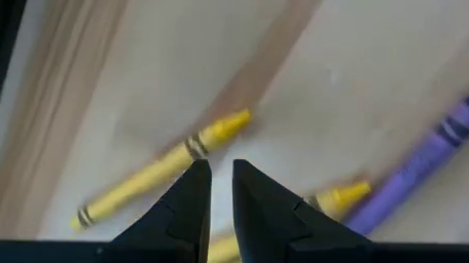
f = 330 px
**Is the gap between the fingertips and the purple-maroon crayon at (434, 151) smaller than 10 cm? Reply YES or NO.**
YES.

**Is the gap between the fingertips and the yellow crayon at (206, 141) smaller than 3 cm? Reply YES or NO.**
YES.

